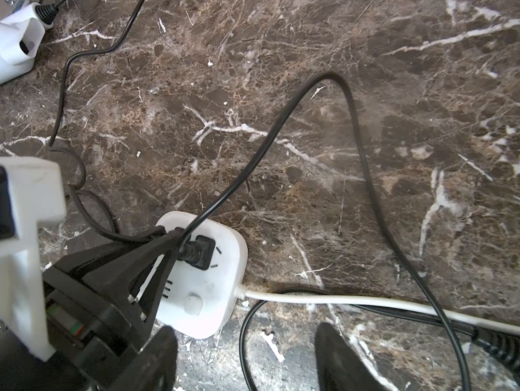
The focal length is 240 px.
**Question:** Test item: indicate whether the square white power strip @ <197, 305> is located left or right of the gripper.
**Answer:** The square white power strip @ <197, 305>? left.

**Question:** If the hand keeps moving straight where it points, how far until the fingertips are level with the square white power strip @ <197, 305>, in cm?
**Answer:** About 9.3 centimeters, forward only.

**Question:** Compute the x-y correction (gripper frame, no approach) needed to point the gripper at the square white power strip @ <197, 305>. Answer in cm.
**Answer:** Go 4.4 centimeters left and 8.7 centimeters down.

